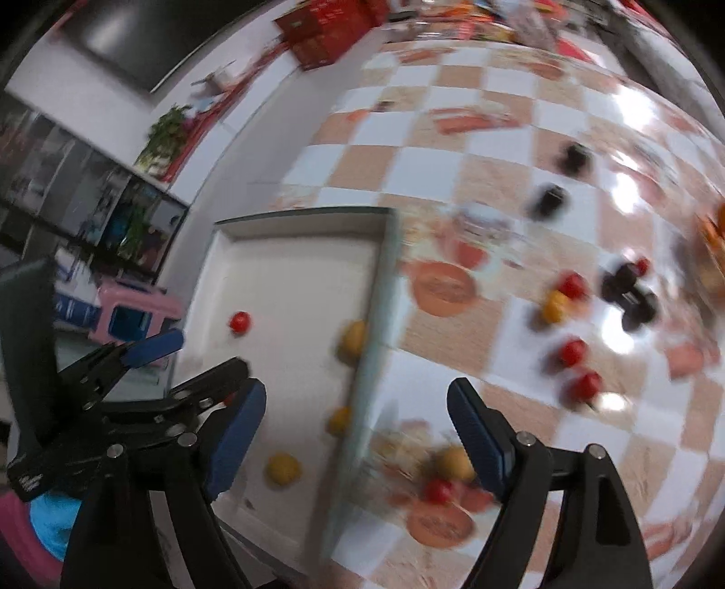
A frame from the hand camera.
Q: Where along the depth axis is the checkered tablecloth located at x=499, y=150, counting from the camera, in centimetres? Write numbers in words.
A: Twenty centimetres
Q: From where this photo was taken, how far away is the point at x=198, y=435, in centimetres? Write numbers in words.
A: Seven centimetres
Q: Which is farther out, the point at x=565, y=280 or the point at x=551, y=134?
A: The point at x=551, y=134
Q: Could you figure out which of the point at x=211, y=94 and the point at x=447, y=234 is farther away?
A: The point at x=211, y=94
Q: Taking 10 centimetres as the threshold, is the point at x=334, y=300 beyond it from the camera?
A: Yes
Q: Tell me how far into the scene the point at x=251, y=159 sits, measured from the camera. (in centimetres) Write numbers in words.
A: One hundred thirty-four centimetres
